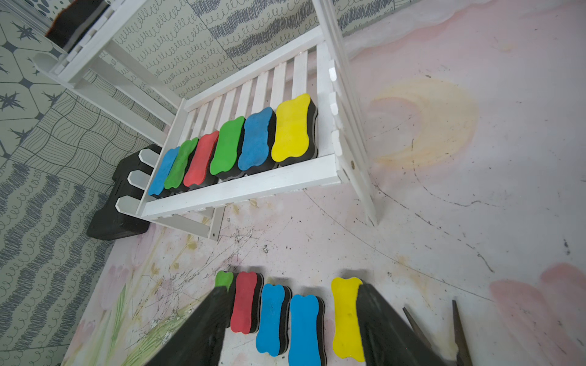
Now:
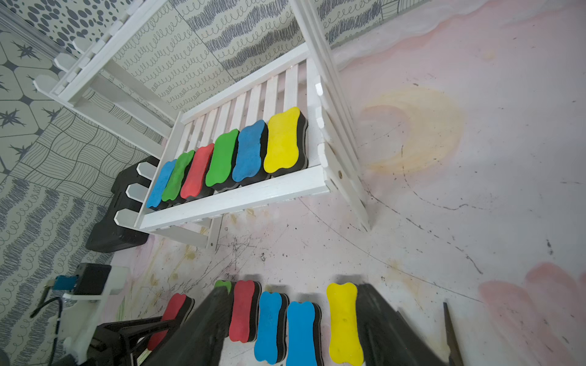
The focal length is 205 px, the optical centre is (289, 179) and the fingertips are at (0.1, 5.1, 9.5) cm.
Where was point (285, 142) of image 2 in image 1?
[294, 130]
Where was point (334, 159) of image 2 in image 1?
[347, 148]
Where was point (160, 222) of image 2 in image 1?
[162, 210]
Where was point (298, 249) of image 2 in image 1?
[302, 242]
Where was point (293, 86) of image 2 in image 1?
[302, 73]
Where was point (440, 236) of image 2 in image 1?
[450, 233]
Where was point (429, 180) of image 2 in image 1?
[440, 175]
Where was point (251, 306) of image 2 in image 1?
[253, 297]
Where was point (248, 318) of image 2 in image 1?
[250, 309]
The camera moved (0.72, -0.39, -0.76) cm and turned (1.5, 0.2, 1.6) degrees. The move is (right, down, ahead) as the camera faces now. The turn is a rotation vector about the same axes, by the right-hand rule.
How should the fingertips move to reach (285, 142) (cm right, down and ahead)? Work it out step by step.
Same point in image 1: (294, 130)
Lens distortion: small
Without the rotation = (294, 130) rotated by (-1.5, -0.2, -1.6) degrees = (292, 136)
Shift in x = 292 - 285 = 7 px, too small to triangulate
Depth: about 19.7 cm
Right of the camera: about -0.5 cm
Down from the camera: about -3.3 cm
From the fingertips = (right, down, depth) - fingertips = (-0.5, -3.3, 19.7) - (0.1, 5.1, 9.5) = (-0.6, -8.4, 10.2) cm
Between the fingers? no
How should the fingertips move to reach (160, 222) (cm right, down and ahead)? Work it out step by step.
Same point in image 1: (162, 210)
Lens distortion: small
Without the rotation = (162, 210) rotated by (-1.5, -0.2, -1.6) degrees = (161, 219)
Shift in y = 219 - 222 = -3 px, too small to triangulate
Depth: about 26.6 cm
Right of the camera: about -16.8 cm
Down from the camera: about 5.3 cm
From the fingertips = (right, down, depth) - fingertips = (-16.8, 5.3, 26.6) - (0.1, 5.1, 9.5) = (-16.9, 0.2, 17.1) cm
Between the fingers? no
